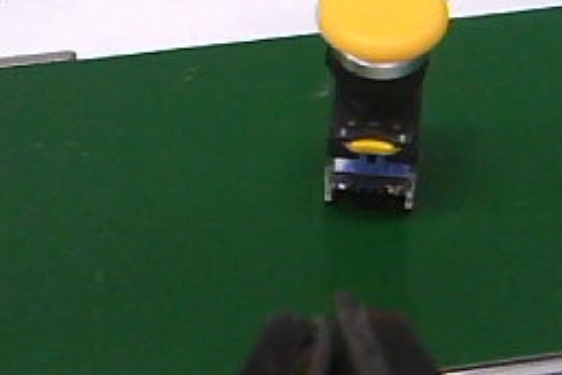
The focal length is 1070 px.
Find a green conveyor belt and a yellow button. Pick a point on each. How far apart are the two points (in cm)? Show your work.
Green conveyor belt: pixel (75, 240), depth ≈ 34.0 cm
Yellow button: pixel (384, 14), depth ≈ 29.2 cm
Offset across the image ≈ 11.7 cm
Depth offset = 34.0 - 29.2 = 4.8 cm
Total distance = sqrt(offset across the image^2 + depth offset^2) = sqrt(11.7^2 + 4.8^2) = 12.6 cm
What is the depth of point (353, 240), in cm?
34.1
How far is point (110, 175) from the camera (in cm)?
35.9
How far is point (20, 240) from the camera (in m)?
0.340
